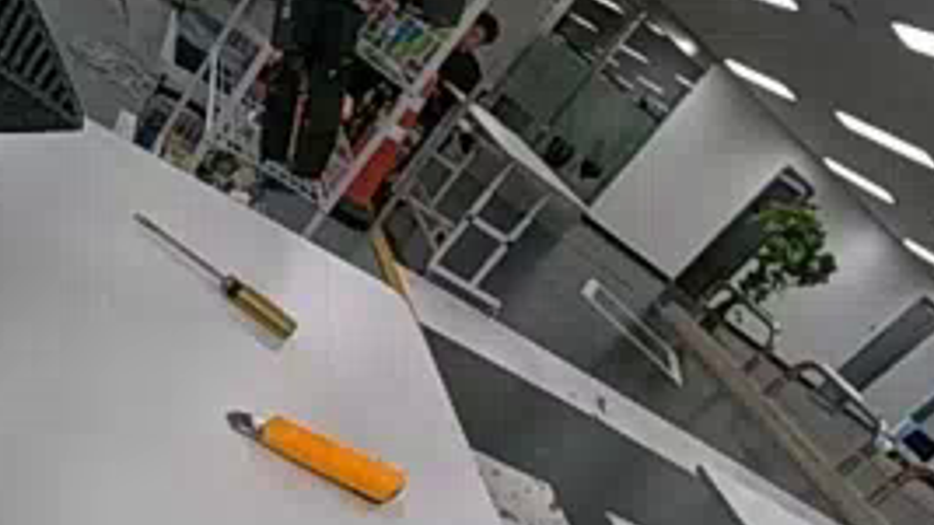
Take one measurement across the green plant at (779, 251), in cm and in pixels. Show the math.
Actual span ≈ 76.1 cm
Endpoints: (766, 208), (790, 285)
Apparent span = √((790 - 766)² + (285 - 208)²) = 81 px
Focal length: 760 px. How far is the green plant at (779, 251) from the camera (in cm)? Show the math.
Distance from the camera = focal length · actual span / apparent span = 760 · 76.1 / 81 = 714.0 cm
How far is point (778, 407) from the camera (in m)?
6.774
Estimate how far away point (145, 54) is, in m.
3.740
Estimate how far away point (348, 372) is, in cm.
74.1
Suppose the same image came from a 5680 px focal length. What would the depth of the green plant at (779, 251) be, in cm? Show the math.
Distance from the camera = focal length · actual span / apparent span = 5680 · 76.1 / 81 = 5336.4 cm
